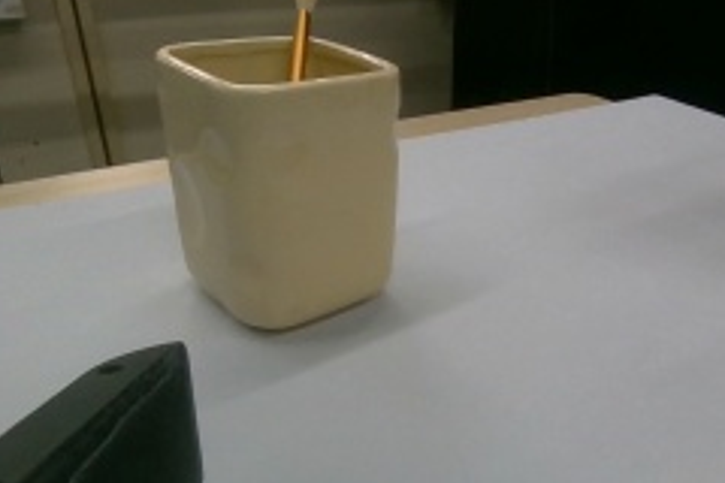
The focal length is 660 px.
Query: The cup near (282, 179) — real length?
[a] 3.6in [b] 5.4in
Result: [b] 5.4in
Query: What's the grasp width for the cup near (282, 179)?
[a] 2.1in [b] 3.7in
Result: [b] 3.7in
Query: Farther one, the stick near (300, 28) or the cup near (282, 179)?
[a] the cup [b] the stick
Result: [b] the stick
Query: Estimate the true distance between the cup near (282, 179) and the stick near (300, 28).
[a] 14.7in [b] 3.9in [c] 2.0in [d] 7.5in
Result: [b] 3.9in
